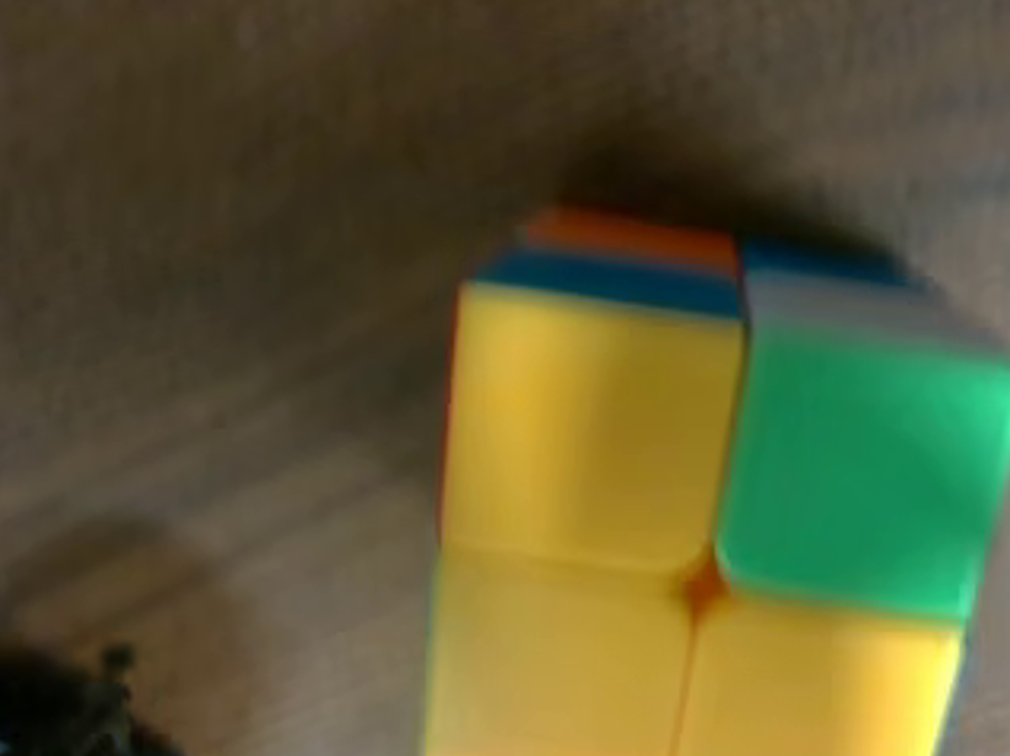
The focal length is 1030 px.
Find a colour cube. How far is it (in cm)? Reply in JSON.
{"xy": [738, 417], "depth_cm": 9.0}
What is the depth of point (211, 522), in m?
0.153
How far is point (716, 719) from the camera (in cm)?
9.8
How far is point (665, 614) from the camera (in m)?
0.095
